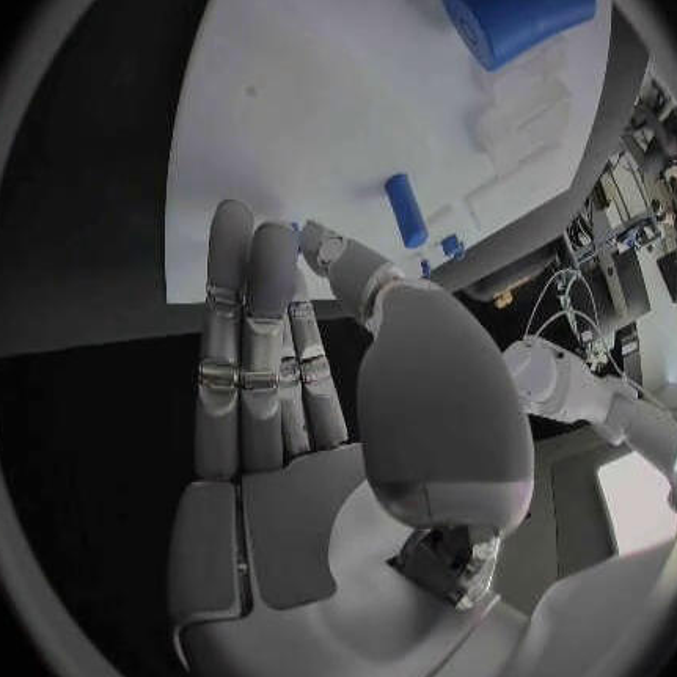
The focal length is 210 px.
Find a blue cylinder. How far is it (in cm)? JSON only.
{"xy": [406, 208], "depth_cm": 12.0}
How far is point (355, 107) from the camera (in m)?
0.083
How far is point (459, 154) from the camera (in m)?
0.127
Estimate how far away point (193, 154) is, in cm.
6.8
